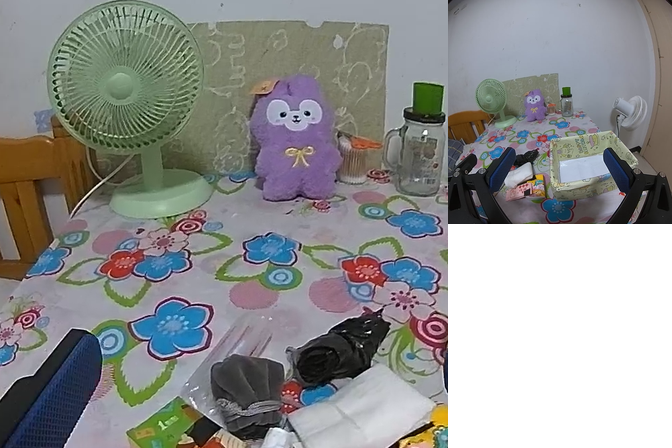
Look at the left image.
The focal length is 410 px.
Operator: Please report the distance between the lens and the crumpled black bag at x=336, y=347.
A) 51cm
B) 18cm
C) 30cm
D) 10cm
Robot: C) 30cm
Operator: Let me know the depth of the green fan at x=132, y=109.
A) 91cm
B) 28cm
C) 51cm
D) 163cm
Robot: C) 51cm
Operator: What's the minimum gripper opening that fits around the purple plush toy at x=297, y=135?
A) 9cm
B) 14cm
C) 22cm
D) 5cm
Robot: B) 14cm
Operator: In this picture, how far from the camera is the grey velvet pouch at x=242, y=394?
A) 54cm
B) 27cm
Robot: B) 27cm
